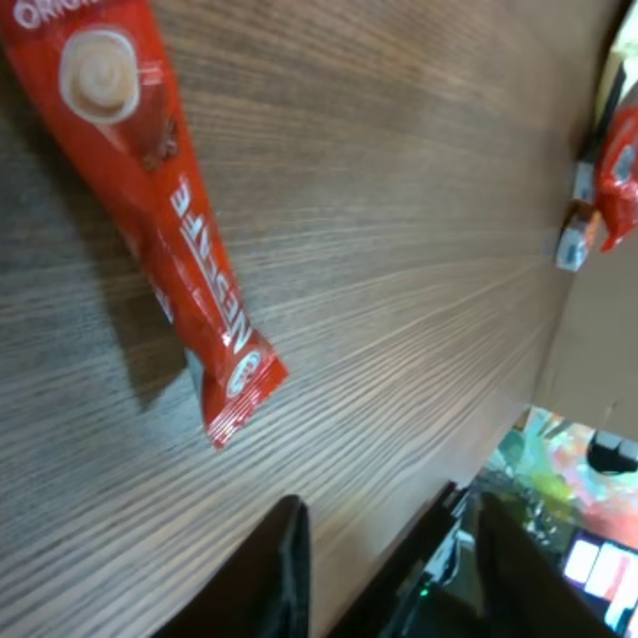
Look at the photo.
Work out how much the end effector should move sideways and vertically to point at the packet at (82, 45).
left by 54 millimetres / up by 72 millimetres

How much farther forward along the gripper's axis is the packet at (82, 45) than the fingertips?
41 millimetres

